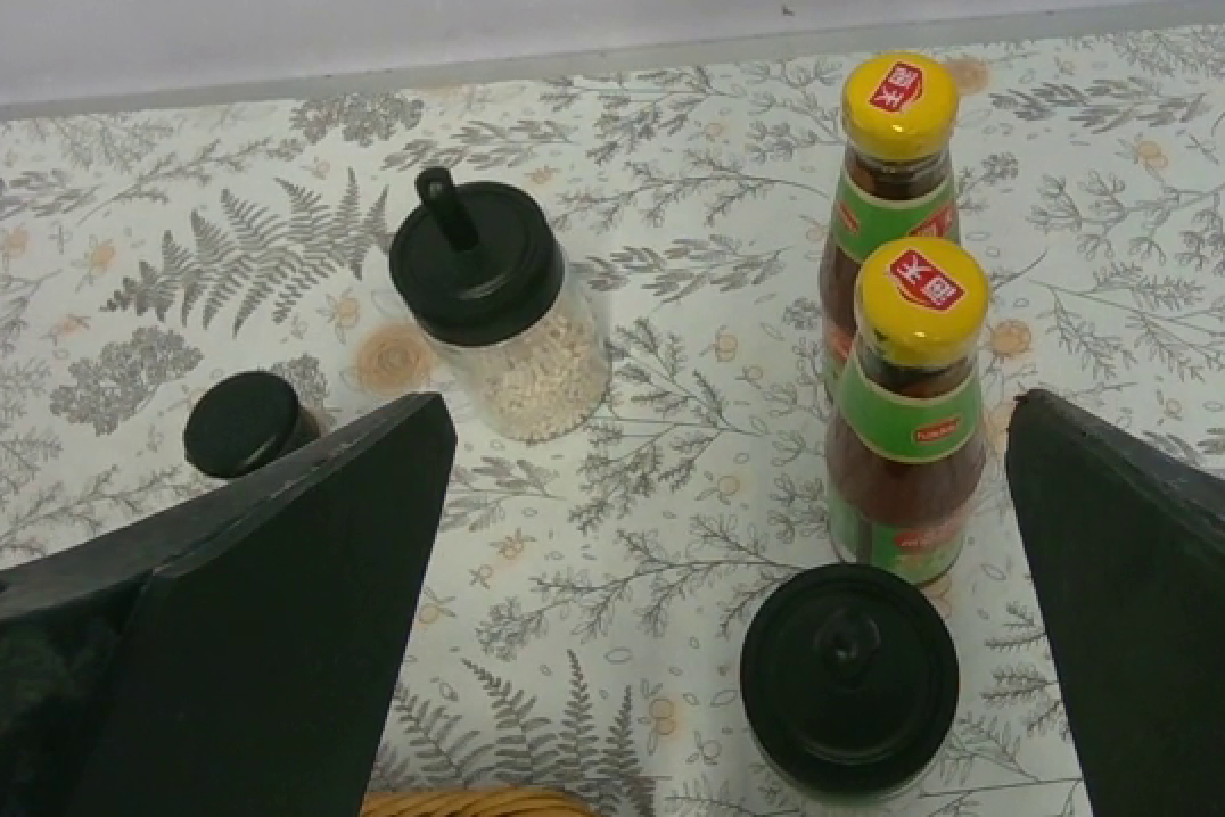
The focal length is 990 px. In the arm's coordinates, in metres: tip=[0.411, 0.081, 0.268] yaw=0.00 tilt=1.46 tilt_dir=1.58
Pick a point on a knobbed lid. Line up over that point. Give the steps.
Knobbed lid: pixel (850, 670)
Where the gripper would land: (791, 659)
Gap right in the image ~ 0.016 m
Gap up in the image ~ -0.004 m
Image right, in the arm's axes = (cos(yaw), sin(yaw)) = (cos(0.00), sin(0.00)) = (1.000, 0.000)
Image up, in the arm's axes = (-sin(yaw), cos(yaw)) = (0.000, 1.000)
Move = gap right * image right + gap up * image up = 0.016 * (1.000, 0.000) + (-0.004) * (0.000, 1.000) = (0.016, -0.004) m
Target = tip + move = (0.411, 0.081) + (0.016, -0.004) = (0.427, 0.077) m
Distance to move = sqrt(0.016**2 + (-0.004)**2) = 0.016 m
Already lined up (within 0.02 m)? 0.016 < 0.02, so yes
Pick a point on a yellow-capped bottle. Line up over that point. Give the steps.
Yellow-capped bottle: pixel (898, 94)
Where the gripper would land: (791, 659)
Gap right in the image ~ 0.041 m
Gap up in the image ~ 0.133 m
Image right, in the arm's axes = (cos(yaw), sin(yaw)) = (cos(0.00), sin(0.00)) = (1.000, 0.000)
Image up, in the arm's axes = (-sin(yaw), cos(yaw)) = (0.000, 1.000)
Move = gap right * image right + gap up * image up = 0.041 * (1.000, 0.000) + 0.133 * (0.000, 1.000) = (0.041, 0.133) m
Target = tip + move = (0.411, 0.081) + (0.041, 0.133) = (0.452, 0.214) m
Distance to move = sqrt(0.041**2 + 0.133**2) = 0.139 m
Already lined up (within 0.02 m)? 0.139 >= 0.02, so no
